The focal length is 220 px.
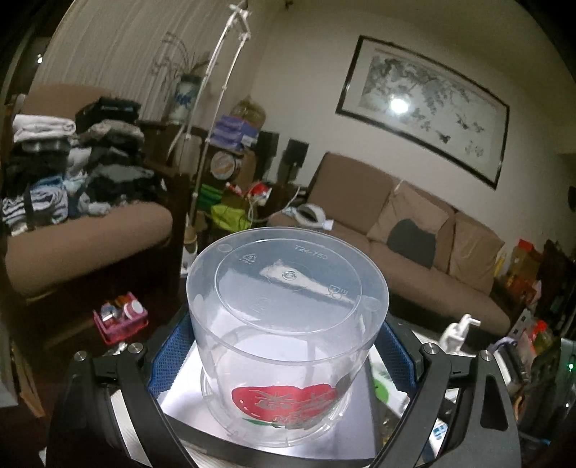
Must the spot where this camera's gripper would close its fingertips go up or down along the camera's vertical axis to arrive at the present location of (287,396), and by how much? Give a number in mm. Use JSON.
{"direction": "down", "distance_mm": 29}

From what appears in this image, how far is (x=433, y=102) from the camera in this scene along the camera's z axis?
1.380m

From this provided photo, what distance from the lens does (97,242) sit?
1.653ft

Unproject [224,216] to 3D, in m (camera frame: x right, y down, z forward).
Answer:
(-0.387, -0.149, 1.425)

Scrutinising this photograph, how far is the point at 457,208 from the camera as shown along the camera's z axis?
60.03 inches

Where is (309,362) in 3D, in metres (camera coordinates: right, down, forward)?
(0.009, 0.042, 0.067)

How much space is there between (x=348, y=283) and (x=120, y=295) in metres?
0.914

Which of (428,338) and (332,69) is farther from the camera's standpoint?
(332,69)

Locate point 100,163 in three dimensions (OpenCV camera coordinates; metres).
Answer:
(-0.689, -0.286, 0.585)

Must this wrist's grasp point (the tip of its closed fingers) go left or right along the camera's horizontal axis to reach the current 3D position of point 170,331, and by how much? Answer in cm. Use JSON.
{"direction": "left", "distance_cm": 4.7}

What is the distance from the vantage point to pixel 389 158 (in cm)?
167.1

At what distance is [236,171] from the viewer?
67.70 inches

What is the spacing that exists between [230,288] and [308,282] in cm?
3.4

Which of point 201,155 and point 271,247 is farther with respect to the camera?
point 201,155

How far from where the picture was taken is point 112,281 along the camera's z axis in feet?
2.034

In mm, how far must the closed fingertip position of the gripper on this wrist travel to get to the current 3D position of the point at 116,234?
706

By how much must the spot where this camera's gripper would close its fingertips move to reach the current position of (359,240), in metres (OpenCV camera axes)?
(0.504, -0.025, 1.274)

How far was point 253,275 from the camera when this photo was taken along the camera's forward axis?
0.307 feet

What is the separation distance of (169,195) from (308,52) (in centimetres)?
198.3

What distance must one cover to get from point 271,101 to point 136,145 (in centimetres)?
156.1

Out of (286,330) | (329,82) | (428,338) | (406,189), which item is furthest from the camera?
(329,82)

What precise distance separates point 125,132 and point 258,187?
1033mm

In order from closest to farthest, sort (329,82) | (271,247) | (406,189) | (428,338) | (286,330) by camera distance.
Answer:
(286,330), (271,247), (428,338), (406,189), (329,82)

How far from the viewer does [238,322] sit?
75 mm

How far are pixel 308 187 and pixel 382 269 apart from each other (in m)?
1.039

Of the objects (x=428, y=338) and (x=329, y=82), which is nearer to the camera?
(x=428, y=338)

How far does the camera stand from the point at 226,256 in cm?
9.9
